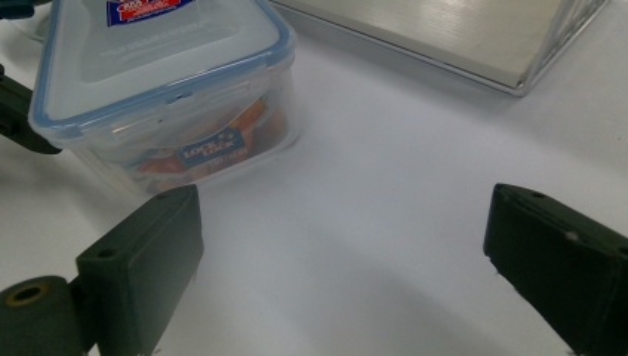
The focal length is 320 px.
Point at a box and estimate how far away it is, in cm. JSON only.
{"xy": [162, 67], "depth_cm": 15.0}
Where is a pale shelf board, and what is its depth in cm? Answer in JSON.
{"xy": [445, 28], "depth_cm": 23.5}
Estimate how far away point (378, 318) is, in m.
0.135
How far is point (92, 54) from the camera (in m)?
0.164
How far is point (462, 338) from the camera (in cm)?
12.6
